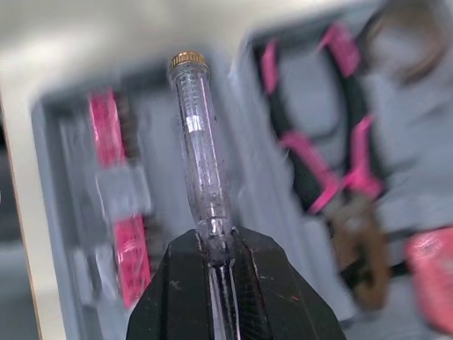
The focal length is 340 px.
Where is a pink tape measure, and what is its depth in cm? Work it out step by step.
Location: (441, 281)
Edges: (436, 229), (436, 327)
Size in pixels = 327 − 229 = 98 px
Real size ≈ 4.8 cm
Distance from the camera = focal length × real size ÷ size in pixels = 340 × 4.8 ÷ 98 = 16.7 cm
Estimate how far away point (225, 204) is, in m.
0.099
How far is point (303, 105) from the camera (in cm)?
19.0
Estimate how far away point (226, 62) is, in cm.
19.5
